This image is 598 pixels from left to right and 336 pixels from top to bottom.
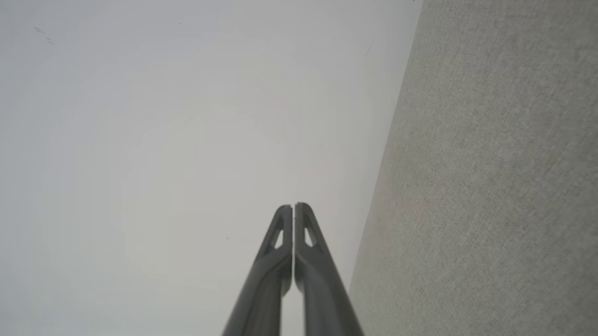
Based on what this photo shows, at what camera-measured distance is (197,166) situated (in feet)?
2.00

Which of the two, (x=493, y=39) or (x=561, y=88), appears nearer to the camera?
(x=561, y=88)

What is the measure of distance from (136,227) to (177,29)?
19.28 inches

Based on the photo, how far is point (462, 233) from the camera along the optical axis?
0.717 ft

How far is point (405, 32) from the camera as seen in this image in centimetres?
51.2

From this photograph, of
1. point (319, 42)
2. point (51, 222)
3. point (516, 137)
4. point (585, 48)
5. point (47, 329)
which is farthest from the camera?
point (47, 329)

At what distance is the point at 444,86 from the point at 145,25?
0.48 m

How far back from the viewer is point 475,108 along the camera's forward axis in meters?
0.21

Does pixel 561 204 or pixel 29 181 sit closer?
pixel 561 204

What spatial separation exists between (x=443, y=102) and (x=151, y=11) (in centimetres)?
47.7

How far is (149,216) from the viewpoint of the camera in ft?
2.18

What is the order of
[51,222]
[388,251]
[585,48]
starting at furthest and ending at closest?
1. [51,222]
2. [388,251]
3. [585,48]

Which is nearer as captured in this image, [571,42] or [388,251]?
[571,42]

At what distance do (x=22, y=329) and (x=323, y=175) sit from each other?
103.7 cm

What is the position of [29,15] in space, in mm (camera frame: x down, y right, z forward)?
(-259, -456, 426)

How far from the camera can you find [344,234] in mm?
775

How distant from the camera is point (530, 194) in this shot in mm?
161

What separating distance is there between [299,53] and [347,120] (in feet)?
0.58

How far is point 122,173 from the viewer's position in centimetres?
59.9

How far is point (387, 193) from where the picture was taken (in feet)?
1.31

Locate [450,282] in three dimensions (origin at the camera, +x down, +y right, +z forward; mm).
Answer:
(95, 125, 231)

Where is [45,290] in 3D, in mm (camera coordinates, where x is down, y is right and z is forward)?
(351, -722, 738)

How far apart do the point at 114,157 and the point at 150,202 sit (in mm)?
134
